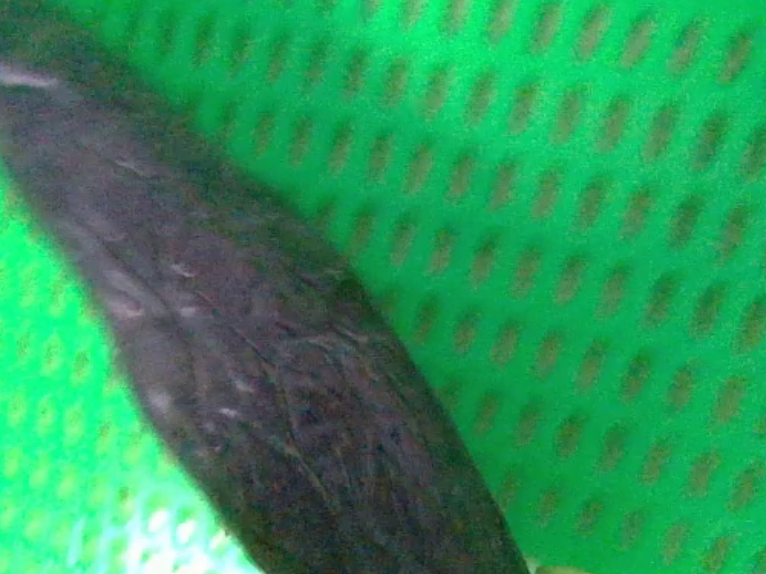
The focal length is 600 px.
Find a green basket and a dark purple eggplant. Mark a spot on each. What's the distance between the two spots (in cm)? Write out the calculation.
Green basket: at (592, 199), depth ≈ 8.6 cm
Dark purple eggplant: at (282, 391), depth ≈ 7.4 cm
Gap across the image ≈ 5.1 cm
Depth gap = 8.6 − 7.4 = 1.2 cm
Straight-line distance = √(gap across the image² + depth gap²) = √(5.1² + 1.2²) = 5.2 cm
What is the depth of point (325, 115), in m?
0.092
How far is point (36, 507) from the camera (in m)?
0.121
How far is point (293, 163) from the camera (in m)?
0.095
